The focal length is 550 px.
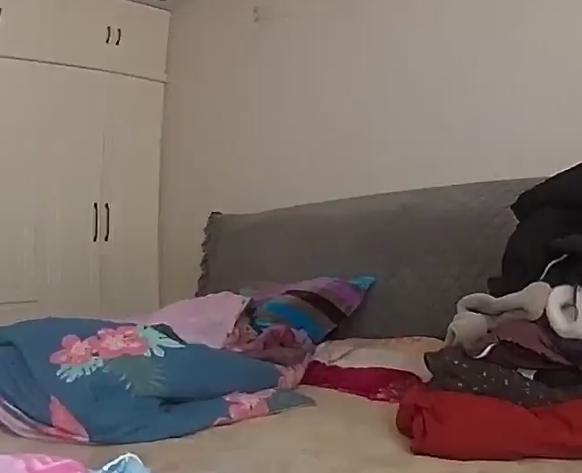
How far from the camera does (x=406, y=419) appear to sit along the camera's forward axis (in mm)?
928

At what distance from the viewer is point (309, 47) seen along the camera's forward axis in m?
2.535

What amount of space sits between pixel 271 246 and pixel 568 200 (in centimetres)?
137.0

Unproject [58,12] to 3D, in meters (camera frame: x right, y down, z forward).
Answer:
(-1.427, -1.432, 2.979)

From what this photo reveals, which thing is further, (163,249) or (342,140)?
(163,249)

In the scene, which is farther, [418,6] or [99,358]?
[418,6]

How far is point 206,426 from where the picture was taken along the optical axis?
104.9cm

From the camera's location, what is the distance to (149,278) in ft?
10.854

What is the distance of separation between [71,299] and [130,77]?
1426 millimetres

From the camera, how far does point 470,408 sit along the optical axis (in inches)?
32.16

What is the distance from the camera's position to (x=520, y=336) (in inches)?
36.06

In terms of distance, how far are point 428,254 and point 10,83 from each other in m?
2.498

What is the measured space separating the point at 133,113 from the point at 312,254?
184.2 cm

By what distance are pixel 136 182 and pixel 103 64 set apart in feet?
2.601

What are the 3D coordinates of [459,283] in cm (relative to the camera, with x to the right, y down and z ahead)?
(50.7, 13.5, 160.7)

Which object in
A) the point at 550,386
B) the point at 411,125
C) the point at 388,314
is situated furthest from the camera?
the point at 411,125

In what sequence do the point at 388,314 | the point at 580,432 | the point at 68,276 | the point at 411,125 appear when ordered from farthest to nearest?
1. the point at 68,276
2. the point at 411,125
3. the point at 388,314
4. the point at 580,432

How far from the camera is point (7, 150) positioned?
276.0cm

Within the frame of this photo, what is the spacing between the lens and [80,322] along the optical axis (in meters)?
1.215

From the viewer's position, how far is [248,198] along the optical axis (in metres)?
2.770

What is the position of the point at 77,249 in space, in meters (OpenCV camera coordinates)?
(-1.229, 0.029, 3.008)

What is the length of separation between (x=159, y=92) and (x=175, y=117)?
0.265 m

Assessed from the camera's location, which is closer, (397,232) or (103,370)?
(103,370)
